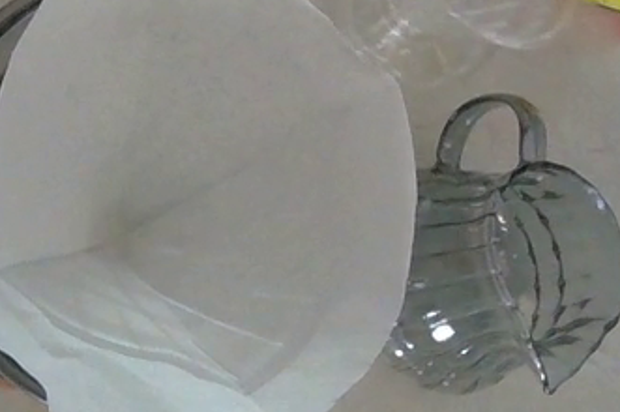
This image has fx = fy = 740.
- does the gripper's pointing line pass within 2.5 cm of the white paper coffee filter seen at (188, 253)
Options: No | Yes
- No
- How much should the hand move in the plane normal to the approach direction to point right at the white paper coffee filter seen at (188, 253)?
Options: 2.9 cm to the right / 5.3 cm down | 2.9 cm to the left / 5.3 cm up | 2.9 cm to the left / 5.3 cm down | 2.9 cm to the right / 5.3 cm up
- 2.9 cm to the left / 5.3 cm down
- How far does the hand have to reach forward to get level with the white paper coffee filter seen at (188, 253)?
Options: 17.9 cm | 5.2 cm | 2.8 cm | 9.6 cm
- 9.6 cm
